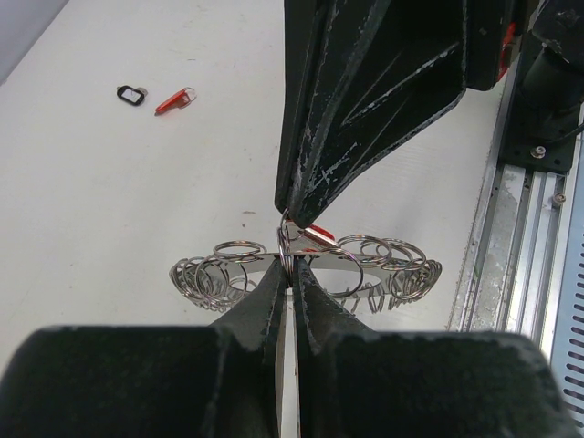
| point (38,66) observed depth | 55.8 cm. |
| farther from lens, point (43,124) or point (288,109) | Point (43,124). |
| point (403,191) depth estimate | 39.4 cm. |
| point (288,109) to point (224,217) dist | 30.8 cm. |
| point (224,217) camera depth | 41.3 cm. |
| range to point (268,79) | 48.1 cm. |
| estimated depth of point (19,316) | 40.3 cm. |
| distance point (38,66) to point (268,79) | 38.0 cm. |
